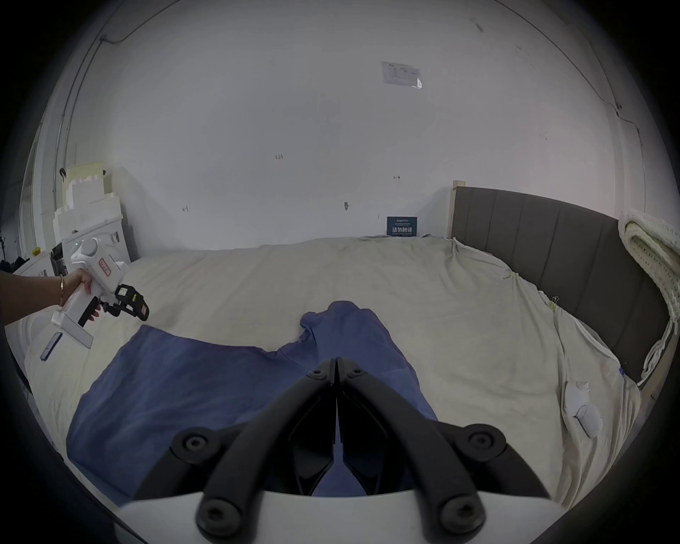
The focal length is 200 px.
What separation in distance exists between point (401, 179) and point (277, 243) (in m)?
0.759

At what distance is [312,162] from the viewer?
3.026 feet

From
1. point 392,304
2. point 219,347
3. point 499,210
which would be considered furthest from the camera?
point 499,210

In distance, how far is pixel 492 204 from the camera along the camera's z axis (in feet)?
2.055

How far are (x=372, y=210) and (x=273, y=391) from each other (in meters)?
0.969

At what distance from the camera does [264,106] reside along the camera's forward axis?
77.5 centimetres

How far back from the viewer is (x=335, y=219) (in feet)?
3.432

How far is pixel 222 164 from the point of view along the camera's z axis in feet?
2.901

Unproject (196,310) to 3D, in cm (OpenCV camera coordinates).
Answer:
(-38.1, 10.1, 43.7)

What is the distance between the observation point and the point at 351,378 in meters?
0.081

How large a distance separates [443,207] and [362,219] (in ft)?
1.592

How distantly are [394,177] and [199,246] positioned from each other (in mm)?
1221

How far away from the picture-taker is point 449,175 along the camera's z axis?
95.4 cm

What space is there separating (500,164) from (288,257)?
1399 millimetres

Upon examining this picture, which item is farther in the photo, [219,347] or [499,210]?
[499,210]

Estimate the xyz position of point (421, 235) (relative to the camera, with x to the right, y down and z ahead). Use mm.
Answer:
(467, -215, 1092)

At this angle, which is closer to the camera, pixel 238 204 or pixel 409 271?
pixel 409 271

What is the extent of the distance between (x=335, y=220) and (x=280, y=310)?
2.322 feet

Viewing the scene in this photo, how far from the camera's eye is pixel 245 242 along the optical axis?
1.068 meters

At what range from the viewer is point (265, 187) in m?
0.958

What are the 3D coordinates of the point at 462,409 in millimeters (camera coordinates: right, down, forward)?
(176, 197, 211)

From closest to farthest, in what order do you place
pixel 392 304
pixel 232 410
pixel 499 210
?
1. pixel 232 410
2. pixel 392 304
3. pixel 499 210

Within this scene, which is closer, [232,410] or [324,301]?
[232,410]
